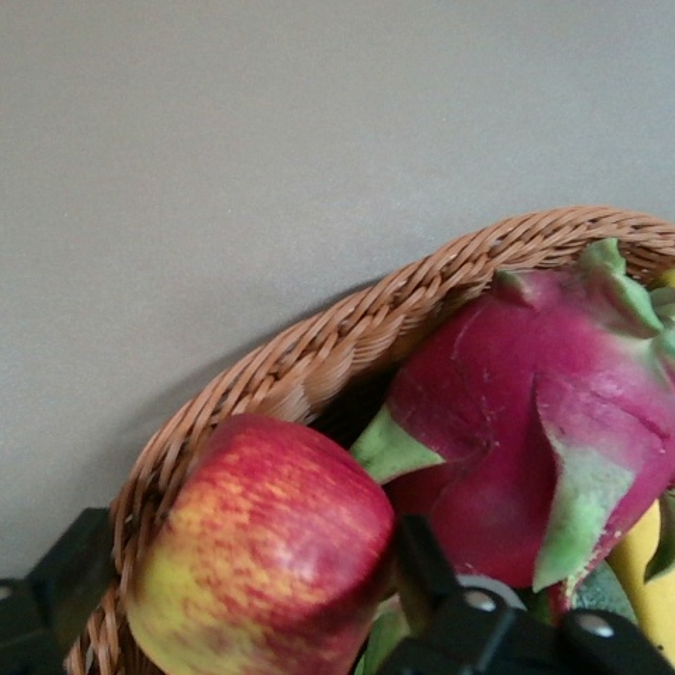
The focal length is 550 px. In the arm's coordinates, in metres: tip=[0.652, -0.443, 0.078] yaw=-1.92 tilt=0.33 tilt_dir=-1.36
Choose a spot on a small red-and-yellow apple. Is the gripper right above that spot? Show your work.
Small red-and-yellow apple: at (262, 556)
Spot straight below the gripper: (252, 549)
Gap right in the picture: about -0.008 m
Gap up in the picture: about 0.012 m
Picture right, in the arm's axes = (cos(yaw), sin(yaw)) = (cos(-1.92), sin(-1.92)) = (-0.342, -0.940)
Picture up, in the arm's axes = (-sin(yaw), cos(yaw)) = (0.940, -0.342)
Move = gap right * picture right + gap up * picture up = -0.008 * (-0.342, -0.940) + 0.012 * (0.940, -0.342) = (0.014, 0.003) m
Target = tip + move = (0.652, -0.443) + (0.014, 0.003) = (0.666, -0.440) m
Distance to move = sqrt(0.014^2 + 0.003^2) = 0.014 m
Lined up (within 0.02 m)? 0.014 < 0.02, so yes
